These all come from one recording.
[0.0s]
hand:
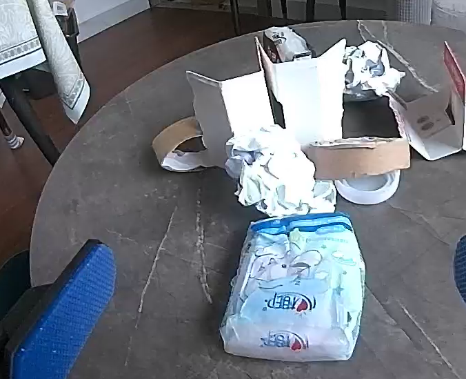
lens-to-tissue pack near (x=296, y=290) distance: 17cm.
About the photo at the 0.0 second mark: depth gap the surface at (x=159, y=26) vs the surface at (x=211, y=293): 191cm.
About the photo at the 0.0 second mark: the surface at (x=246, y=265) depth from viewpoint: 20cm.
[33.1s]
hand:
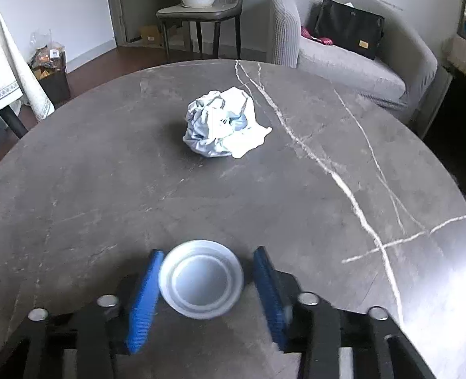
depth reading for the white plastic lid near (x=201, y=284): 11cm.
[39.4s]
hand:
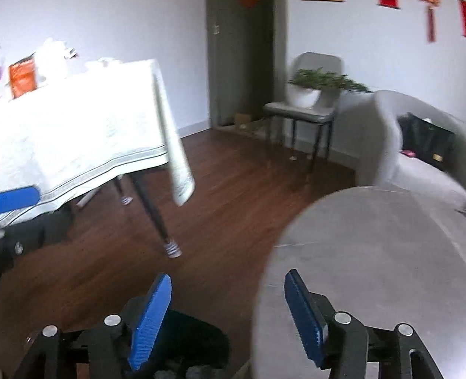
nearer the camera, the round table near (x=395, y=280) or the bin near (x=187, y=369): The round table.
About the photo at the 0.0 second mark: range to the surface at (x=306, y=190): 22cm.
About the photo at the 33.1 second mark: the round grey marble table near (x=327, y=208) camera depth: 15cm.
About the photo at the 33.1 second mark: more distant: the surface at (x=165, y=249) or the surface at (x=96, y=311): The surface at (x=165, y=249).
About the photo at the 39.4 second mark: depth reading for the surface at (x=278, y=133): 193cm.
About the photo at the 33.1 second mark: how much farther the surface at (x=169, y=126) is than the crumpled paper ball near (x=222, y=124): 5cm.
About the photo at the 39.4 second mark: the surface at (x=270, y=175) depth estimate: 147cm.
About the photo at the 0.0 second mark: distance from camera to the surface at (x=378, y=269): 20cm.
